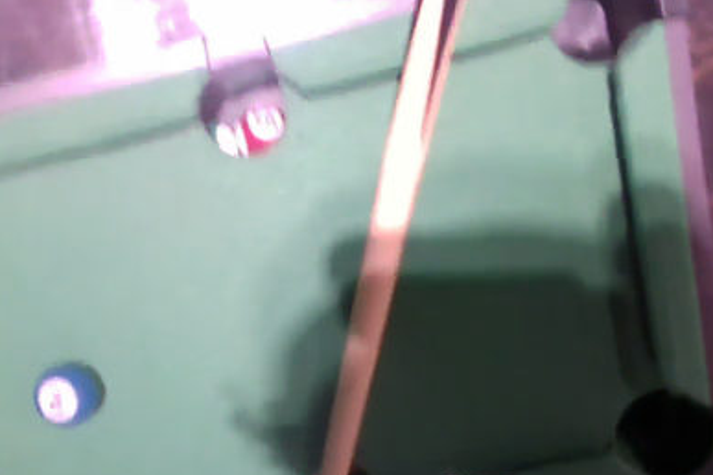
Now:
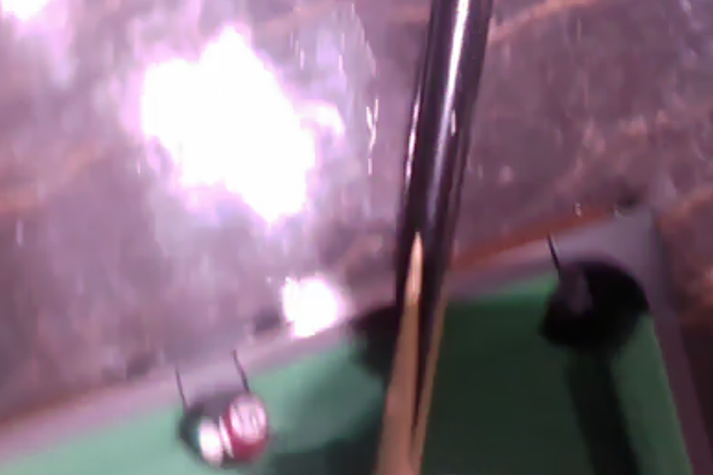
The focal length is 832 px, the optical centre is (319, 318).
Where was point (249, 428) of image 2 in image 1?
[265, 128]
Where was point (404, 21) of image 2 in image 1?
out of view
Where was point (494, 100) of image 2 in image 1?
out of view
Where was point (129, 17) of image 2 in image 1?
out of view
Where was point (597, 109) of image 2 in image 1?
out of view
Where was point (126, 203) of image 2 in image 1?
out of view
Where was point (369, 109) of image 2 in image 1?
out of view
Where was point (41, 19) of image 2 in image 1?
out of view
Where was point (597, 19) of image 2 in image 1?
out of view
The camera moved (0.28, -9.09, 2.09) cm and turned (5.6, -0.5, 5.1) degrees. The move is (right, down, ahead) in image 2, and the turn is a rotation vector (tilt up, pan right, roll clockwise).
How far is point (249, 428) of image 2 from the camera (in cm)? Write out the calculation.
In image 1: (265, 128)
Lens distortion: small
Without the rotation = (265, 128) rotated by (-5.6, 0.5, -5.1) degrees = (260, 217)
Parallax in y = 217 - 428 = -211 px
Pixels from centre = 217 - 318 = -101 px
Depth = (focal length * move down - pixels from centre * move ahead) / parallax = (832 * (-9.09) - (-101) * 2.09) / (-211) = (-7562.88 - (-211.09)) / (-211) = -7351.79 / (-211) = 34.8 cm
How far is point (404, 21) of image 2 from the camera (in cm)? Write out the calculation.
In image 1: out of view, so can't triangulate
Estimated depth ~ 36.2 cm
